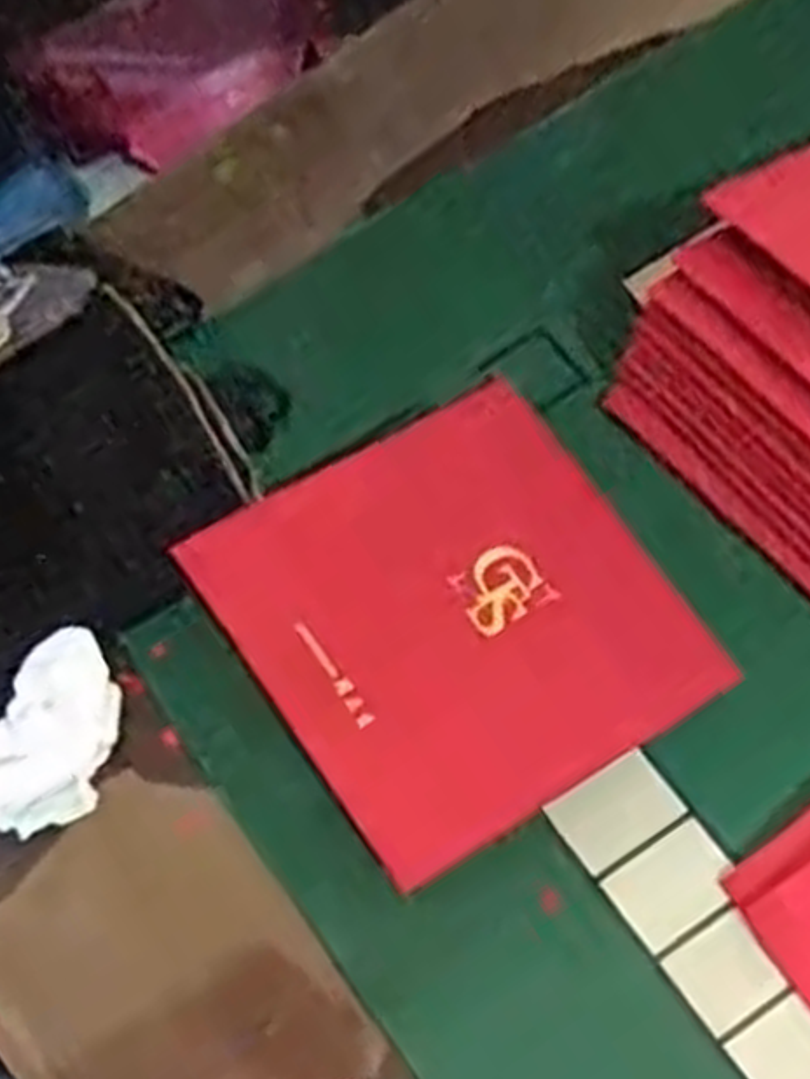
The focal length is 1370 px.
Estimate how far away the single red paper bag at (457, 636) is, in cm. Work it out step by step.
Edges: (337, 458), (562, 796)
Real size ≈ 13.7 cm
Apparent size = √((562 − 337)² + (796 − 458)²) = 406 px
Distance from the camera = focal length × real size / apparent size = 1370 × 13.7 / 406 = 46.2 cm
